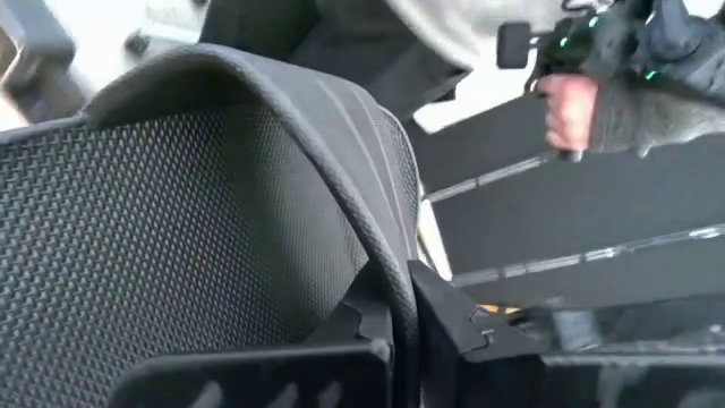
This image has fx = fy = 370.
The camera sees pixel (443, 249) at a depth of 2.1 m.
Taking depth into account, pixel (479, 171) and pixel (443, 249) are 0.5 m apart.
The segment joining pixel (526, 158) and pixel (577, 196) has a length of 0.3 m.
